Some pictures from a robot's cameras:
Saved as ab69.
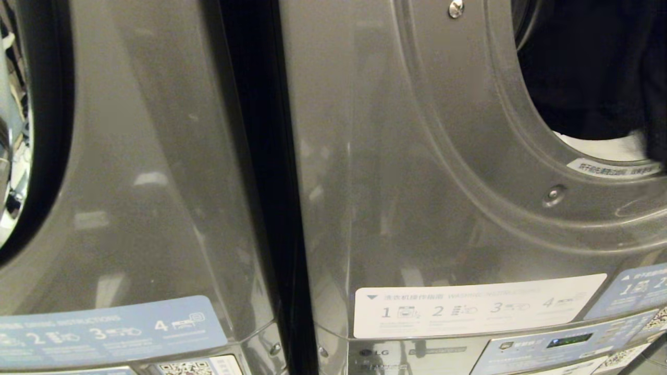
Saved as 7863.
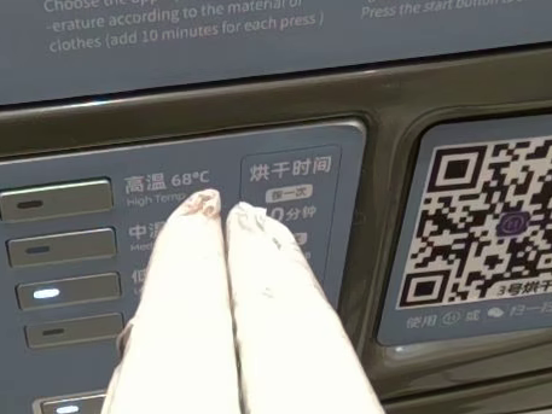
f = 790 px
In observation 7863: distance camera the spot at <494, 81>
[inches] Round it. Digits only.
10
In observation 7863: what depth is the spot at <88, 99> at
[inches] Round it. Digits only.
8
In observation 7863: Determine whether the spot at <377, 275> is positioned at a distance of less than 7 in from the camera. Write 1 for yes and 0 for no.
0
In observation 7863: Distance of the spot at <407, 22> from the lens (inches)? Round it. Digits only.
9
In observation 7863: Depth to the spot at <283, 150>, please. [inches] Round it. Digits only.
9
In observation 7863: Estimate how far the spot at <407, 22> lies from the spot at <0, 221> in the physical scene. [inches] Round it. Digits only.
5
